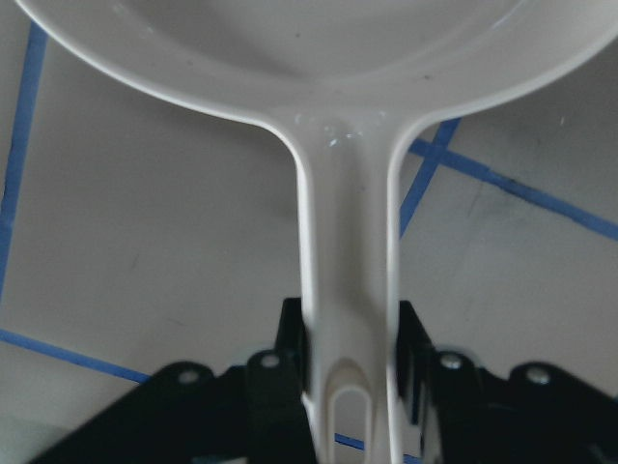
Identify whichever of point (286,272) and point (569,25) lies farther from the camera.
That would be point (286,272).
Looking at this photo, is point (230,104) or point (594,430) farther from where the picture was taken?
Point (230,104), by depth.
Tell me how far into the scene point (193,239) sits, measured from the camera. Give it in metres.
About 0.285 metres from the camera.
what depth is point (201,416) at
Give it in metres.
Roughly 0.099 metres.
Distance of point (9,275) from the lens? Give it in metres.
Roughly 0.299 metres from the viewpoint.
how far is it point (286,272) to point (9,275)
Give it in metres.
About 0.187 metres apart.
